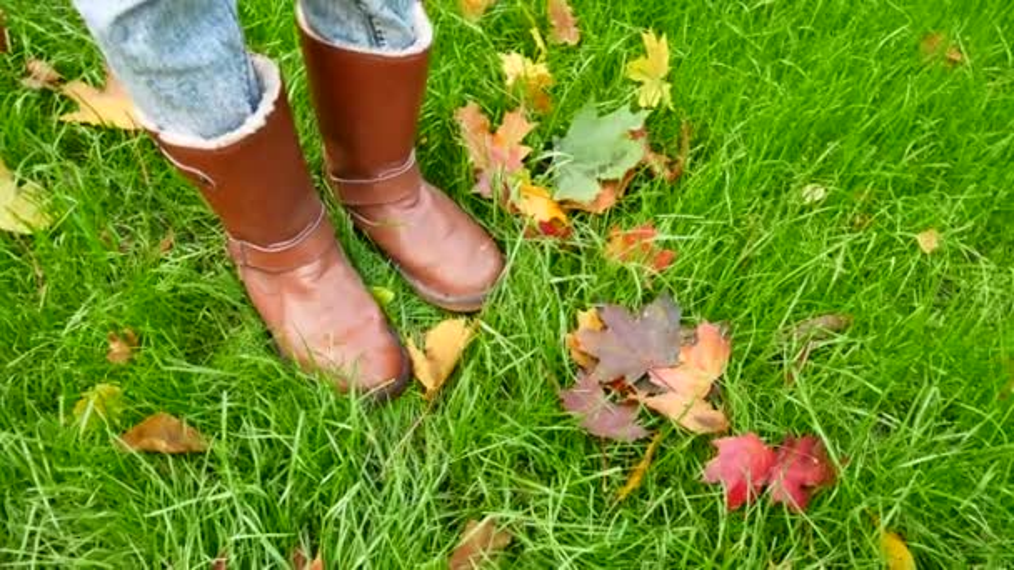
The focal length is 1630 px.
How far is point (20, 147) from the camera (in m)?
1.87
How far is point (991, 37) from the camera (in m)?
2.03
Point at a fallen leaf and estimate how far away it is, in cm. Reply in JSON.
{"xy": [596, 155], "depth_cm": 186.7}
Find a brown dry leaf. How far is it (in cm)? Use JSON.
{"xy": [164, 435], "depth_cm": 160.2}
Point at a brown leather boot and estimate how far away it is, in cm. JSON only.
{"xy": [292, 247], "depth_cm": 166.4}
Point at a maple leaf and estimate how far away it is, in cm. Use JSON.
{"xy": [634, 340], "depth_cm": 169.2}
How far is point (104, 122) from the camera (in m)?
1.88
